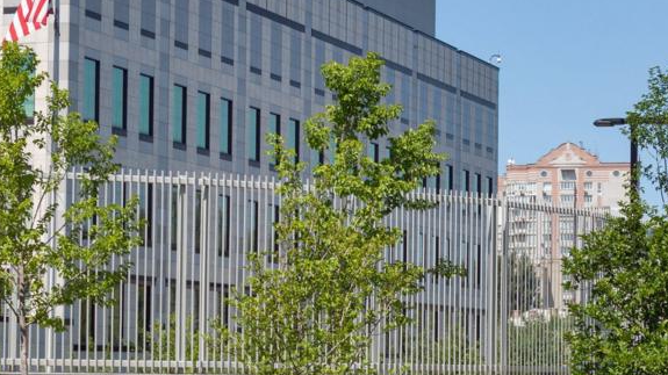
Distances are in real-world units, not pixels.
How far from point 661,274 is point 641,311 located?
0.65 metres

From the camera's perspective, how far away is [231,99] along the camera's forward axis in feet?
246

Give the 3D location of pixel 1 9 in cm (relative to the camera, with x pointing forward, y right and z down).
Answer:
(6372, -1170, -627)

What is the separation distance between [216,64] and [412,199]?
42.5m

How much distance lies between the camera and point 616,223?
25062 mm

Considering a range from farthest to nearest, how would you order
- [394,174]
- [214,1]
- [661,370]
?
[214,1] → [394,174] → [661,370]

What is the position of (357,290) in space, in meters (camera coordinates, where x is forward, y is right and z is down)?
(26.69, 0.34, 1.52)

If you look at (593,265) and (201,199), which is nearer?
(593,265)

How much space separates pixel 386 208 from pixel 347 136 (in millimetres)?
1264

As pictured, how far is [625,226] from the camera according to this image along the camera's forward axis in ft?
81.8

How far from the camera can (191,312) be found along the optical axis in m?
32.0

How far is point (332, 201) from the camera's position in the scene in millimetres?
29463

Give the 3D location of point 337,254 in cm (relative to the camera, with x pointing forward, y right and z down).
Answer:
(2505, 5, 93)

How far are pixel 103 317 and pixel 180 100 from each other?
133 ft

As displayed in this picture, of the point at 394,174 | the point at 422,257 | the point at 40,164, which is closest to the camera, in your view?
the point at 394,174

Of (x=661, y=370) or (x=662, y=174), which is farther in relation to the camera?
(x=662, y=174)

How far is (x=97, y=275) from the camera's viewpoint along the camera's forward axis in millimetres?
24783

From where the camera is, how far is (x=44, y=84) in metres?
62.0

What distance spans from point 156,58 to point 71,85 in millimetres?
6631

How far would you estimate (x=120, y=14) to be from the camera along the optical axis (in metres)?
66.3

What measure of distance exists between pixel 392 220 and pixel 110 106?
3283 cm

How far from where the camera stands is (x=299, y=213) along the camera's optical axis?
26376 millimetres
